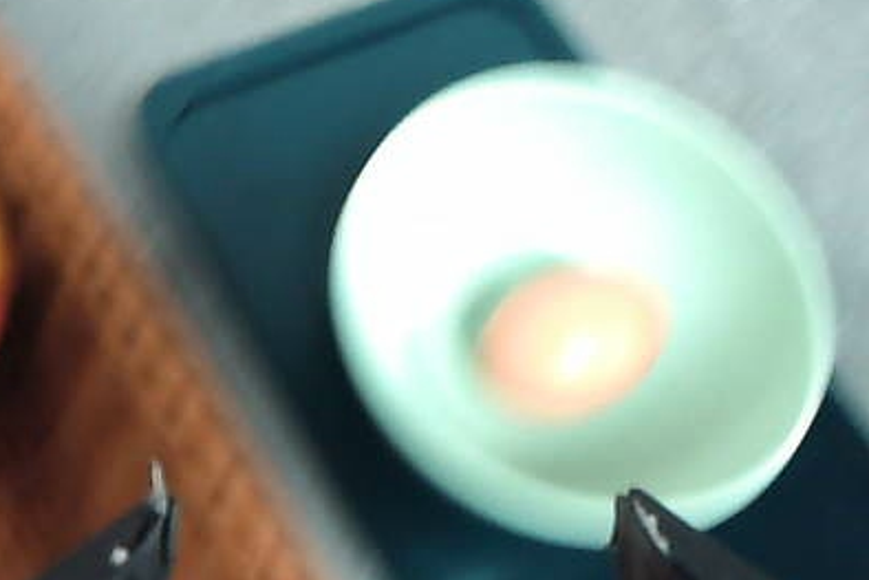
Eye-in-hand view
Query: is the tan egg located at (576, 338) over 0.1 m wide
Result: no
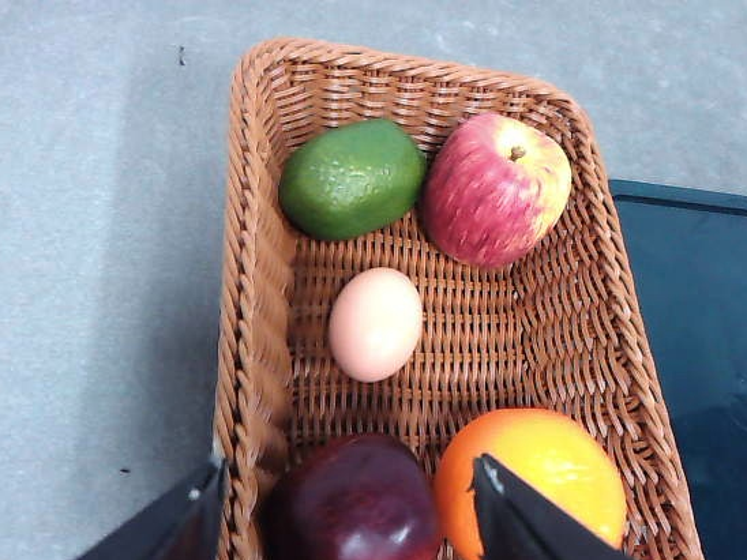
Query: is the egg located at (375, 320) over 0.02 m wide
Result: yes
